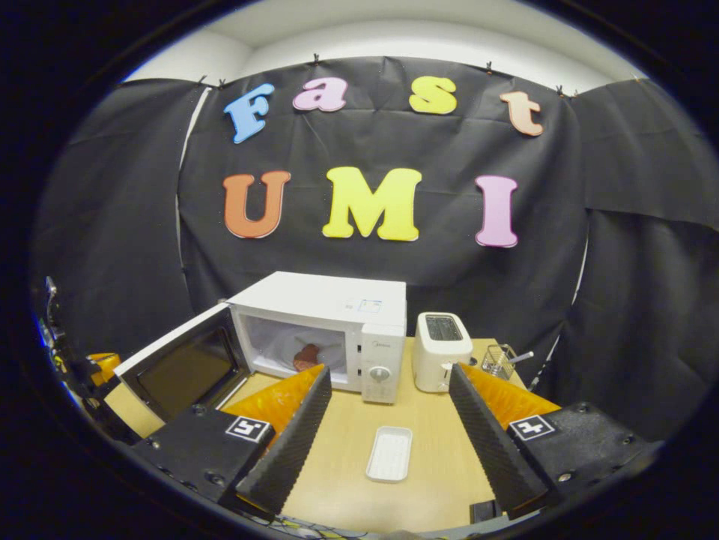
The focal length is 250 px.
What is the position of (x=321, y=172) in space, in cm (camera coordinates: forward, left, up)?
(85.6, 15.3, 42.3)

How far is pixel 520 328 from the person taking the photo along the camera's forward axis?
824 mm

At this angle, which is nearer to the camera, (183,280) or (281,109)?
(281,109)

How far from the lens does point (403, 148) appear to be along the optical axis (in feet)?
2.618

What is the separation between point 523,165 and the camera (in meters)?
0.682

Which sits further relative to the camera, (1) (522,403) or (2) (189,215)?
(2) (189,215)

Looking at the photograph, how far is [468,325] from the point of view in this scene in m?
0.874

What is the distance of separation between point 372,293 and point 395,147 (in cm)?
63.9

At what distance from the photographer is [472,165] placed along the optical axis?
0.753m

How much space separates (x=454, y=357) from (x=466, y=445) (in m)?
0.236

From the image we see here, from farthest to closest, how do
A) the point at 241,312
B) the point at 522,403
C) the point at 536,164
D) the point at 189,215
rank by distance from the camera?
the point at 189,215 > the point at 536,164 > the point at 241,312 > the point at 522,403

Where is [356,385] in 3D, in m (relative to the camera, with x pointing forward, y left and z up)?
(0.495, 0.013, -0.297)

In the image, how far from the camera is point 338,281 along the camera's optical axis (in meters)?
0.679

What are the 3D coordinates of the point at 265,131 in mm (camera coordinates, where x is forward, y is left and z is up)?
(828, 425, 678)

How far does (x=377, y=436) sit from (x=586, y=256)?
1.046 m

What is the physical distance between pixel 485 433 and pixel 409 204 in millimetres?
862

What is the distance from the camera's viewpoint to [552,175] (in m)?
0.658

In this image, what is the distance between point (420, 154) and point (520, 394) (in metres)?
0.919

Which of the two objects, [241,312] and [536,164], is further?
[536,164]

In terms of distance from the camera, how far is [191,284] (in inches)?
41.07

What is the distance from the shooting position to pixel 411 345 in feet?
2.384

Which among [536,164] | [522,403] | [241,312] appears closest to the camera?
[522,403]

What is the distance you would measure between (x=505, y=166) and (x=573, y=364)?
981 mm
